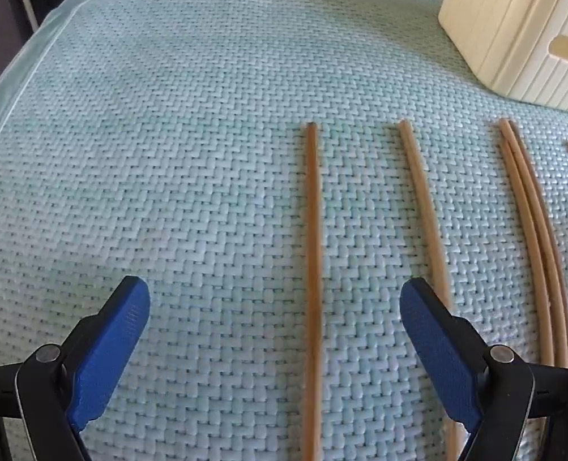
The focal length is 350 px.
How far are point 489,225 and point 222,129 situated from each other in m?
0.14

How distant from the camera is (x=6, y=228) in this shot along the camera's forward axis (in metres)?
0.13

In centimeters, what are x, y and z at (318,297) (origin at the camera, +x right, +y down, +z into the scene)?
(1.3, 2.6, 13.4)

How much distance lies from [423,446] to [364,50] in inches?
9.36

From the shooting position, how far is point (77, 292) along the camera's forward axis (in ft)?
0.41

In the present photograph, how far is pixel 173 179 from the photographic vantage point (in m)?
0.15

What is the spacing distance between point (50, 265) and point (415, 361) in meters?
0.16

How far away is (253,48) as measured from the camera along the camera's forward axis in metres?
0.21

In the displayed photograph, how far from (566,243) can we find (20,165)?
0.31 meters

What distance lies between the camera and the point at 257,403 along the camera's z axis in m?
0.11

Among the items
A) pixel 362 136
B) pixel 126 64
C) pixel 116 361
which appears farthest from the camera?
pixel 126 64

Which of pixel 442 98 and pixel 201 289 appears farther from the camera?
pixel 442 98

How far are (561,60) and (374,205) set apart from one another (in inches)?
7.51

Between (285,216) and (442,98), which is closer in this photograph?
(285,216)

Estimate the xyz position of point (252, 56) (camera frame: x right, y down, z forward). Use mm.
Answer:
(-20, -112, 205)

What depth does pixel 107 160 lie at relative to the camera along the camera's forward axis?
0.516 feet

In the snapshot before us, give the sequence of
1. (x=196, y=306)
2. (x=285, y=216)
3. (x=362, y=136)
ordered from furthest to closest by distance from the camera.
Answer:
(x=362, y=136)
(x=285, y=216)
(x=196, y=306)

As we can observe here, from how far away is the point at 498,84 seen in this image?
0.665 ft

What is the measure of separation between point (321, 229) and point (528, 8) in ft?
0.64

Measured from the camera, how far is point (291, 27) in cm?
22.6

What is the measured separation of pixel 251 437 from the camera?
107 mm

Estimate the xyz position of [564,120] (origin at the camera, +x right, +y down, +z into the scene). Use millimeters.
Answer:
(228, -79, 204)

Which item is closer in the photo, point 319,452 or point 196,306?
point 319,452
